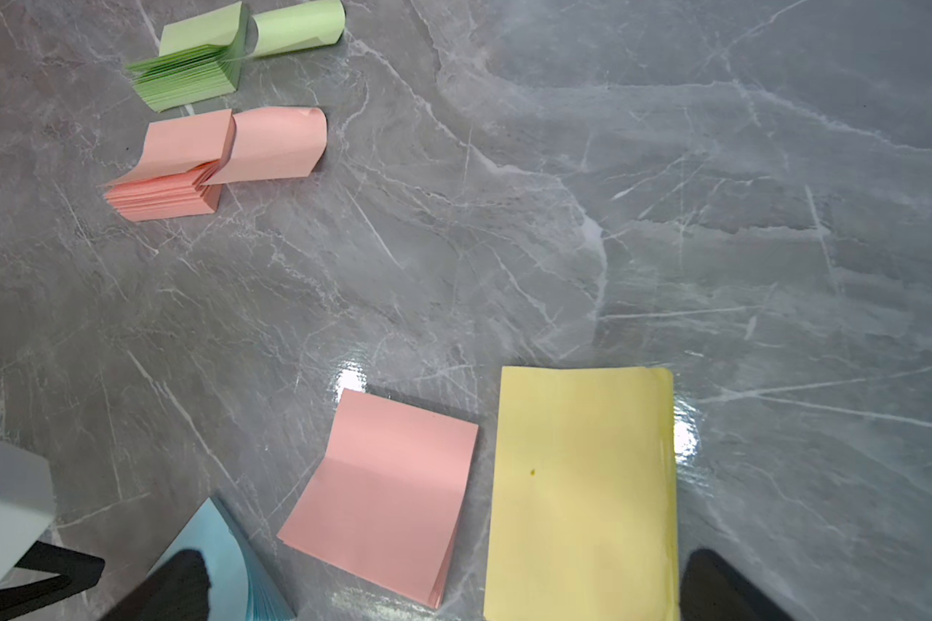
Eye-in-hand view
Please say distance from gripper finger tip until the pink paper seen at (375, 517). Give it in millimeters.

Looks like 146 mm.

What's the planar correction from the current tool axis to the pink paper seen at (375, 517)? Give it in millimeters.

Go 34 mm to the left and 101 mm down.

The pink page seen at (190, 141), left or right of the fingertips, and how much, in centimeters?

Roughly 19.0 cm to the left.

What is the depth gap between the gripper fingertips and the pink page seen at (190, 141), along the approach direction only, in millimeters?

Looks like 305 mm.

